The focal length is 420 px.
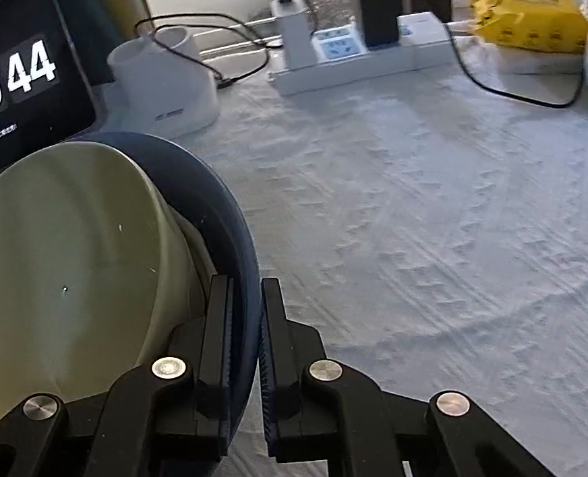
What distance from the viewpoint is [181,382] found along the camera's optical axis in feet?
0.26

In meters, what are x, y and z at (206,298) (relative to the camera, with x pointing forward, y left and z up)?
(0.117, 0.025, -0.018)

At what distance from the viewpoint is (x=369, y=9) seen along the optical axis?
32.9 cm

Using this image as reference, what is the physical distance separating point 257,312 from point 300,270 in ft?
0.53

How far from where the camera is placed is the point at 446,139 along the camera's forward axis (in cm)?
31.4

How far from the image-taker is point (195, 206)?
0.14 meters

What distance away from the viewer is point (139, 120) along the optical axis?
0.38 meters

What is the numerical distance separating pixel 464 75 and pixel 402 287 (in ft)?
0.76

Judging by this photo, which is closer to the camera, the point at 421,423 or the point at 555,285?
the point at 421,423

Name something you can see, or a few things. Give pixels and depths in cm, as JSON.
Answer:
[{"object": "yellow packet", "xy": [527, 15], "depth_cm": 29.9}, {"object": "white tablecloth", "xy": [479, 243], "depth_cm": 25.7}]

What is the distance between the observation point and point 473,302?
236 millimetres

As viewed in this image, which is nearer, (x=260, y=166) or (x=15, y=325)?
(x=15, y=325)

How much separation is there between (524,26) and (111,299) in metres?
0.39

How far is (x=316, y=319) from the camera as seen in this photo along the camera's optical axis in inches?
9.79

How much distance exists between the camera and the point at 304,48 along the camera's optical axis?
34.5cm

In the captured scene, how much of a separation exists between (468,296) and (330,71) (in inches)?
9.46

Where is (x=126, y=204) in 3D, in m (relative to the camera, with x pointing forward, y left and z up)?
(0.139, 0.059, 0.011)

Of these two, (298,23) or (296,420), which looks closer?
(296,420)
